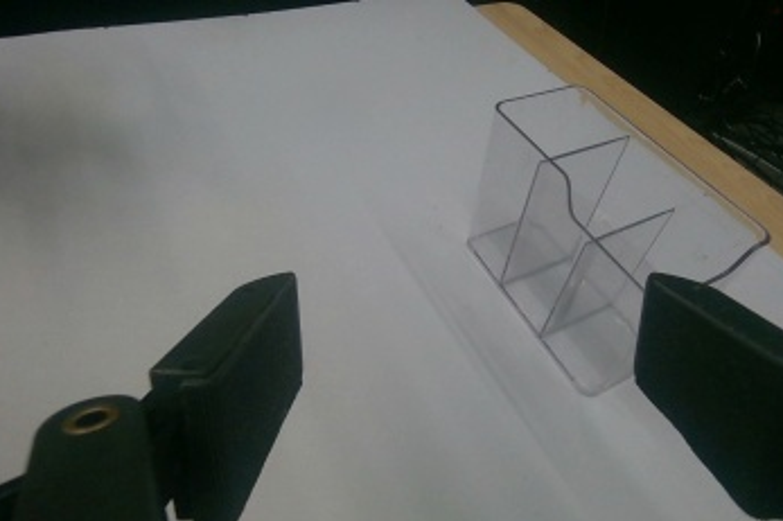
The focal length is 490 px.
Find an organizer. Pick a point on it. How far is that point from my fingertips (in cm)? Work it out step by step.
Where the fingertips would meet: pixel (455, 299), depth ≈ 11.2 cm
Organizer: pixel (599, 215), depth ≈ 29.1 cm
Ahead = object depth − fingertip depth = 29.1 − 11.2 = 17.9 cm
Right of the fingertips ≈ 10.0 cm
Down from the fingertips ≈ -3.9 cm
Straight-line distance = √(ahead² + right² + down²) = √(17.9² + 10.0² + (-3.9)²) = 20.9 cm
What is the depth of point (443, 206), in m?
0.353
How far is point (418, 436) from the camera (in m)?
0.241
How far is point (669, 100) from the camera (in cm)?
169.7
